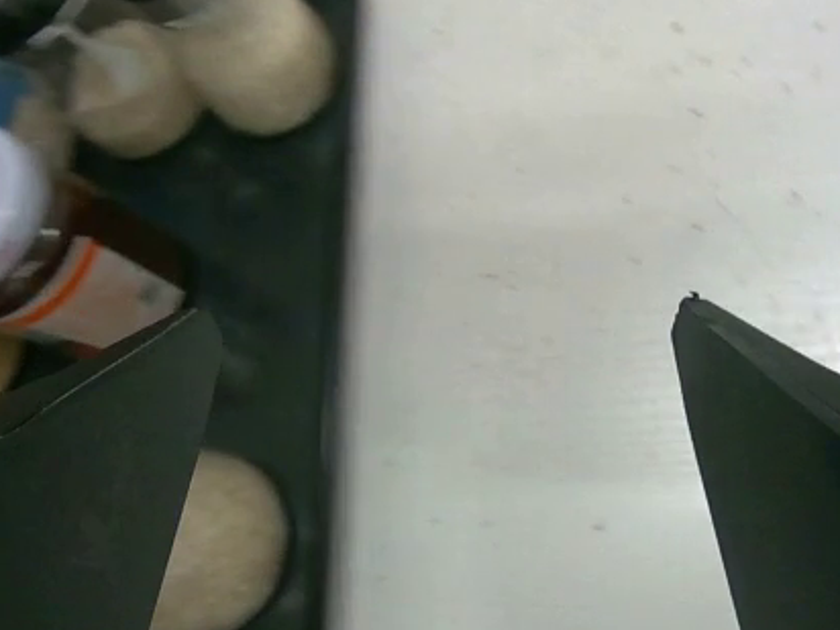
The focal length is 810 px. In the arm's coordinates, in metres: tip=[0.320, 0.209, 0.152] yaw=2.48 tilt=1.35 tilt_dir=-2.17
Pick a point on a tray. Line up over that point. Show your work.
Tray: pixel (259, 206)
Spot straight below the gripper: (580, 452)
Error right in the image: about -0.128 m
Error up in the image: about 0.109 m
Image right, in the arm's axes = (cos(yaw), sin(yaw)) = (cos(2.48), sin(2.48)) = (-0.789, 0.614)
Image up, in the arm's axes = (-sin(yaw), cos(yaw)) = (-0.614, -0.789)
Move = error right * image right + error up * image up = -0.128 * (-0.789, 0.614) + 0.109 * (-0.614, -0.789) = (0.034, -0.165) m
Goal = tip + move = (0.320, 0.209) + (0.034, -0.165) = (0.354, 0.044) m
Length of the move = sqrt(0.034^2 + (-0.165)^2) = 0.168 m
Lined up before the move (within 0.02 m)? 0.168 >= 0.02, so no
